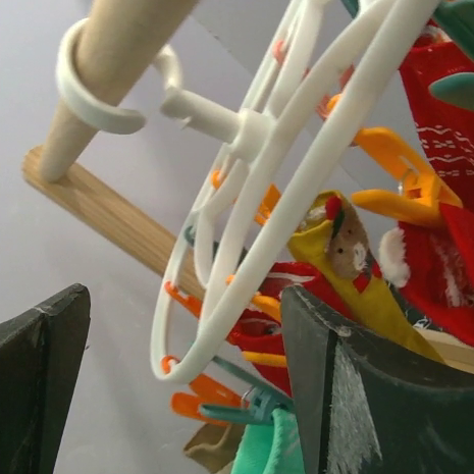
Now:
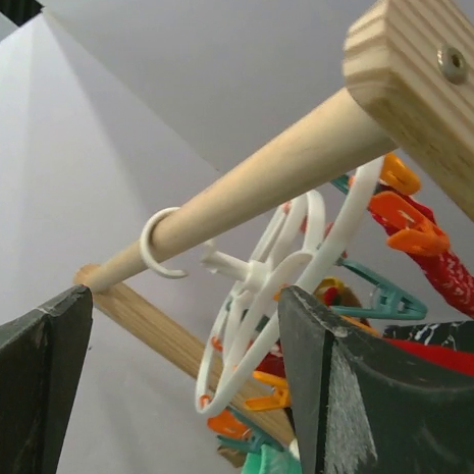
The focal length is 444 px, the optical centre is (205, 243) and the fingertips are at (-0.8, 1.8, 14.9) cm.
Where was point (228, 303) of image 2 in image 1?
[211, 181]
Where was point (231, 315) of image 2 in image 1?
[214, 205]
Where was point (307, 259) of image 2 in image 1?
[325, 104]
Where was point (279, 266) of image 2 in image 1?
[285, 113]
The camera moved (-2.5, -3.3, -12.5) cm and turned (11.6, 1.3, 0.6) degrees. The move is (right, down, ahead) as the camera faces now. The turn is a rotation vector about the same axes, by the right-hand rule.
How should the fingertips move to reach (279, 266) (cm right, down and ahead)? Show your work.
In image 1: (285, 113)
Lens distortion: small
With the camera's turn undone = (285, 113) rotated by (-11.6, -1.3, -0.6) degrees = (271, 206)
Shift in y = 206 - 266 = -60 px
Pixels from centre = 206 - 243 = -37 px
Depth = (focal length · move down - pixels from centre · move ahead) / shift = (444 · (-3.3) - (-37) · (-12.5)) / (-60) = (-1465.2 - 462.5) / (-60) = -1927.7 / (-60) = 32.1 cm
Right of the camera = (x - centre x) · depth / focal length = (279 - 205) · 32.1 / 444 = 5.4 cm
Down from the camera = (y - centre y) · depth / focal length = (266 - 243) · 32.1 / 444 = 1.7 cm
From the fingertips = (right, down, depth) - fingertips = (5.4, 1.7, 32.1) - (-0.8, 1.8, 14.9) = (6.2, -0.1, 17.2) cm
Would closing now pinch that exact spot? no
